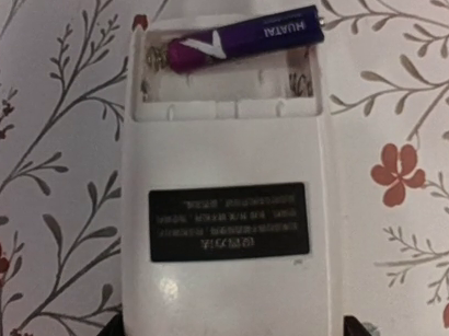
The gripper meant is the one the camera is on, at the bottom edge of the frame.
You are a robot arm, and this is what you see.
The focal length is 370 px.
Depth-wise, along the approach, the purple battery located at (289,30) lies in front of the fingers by 3.7 cm.
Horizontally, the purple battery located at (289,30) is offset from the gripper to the right.
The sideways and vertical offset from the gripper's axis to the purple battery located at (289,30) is 1.4 cm right and 7.4 cm up.
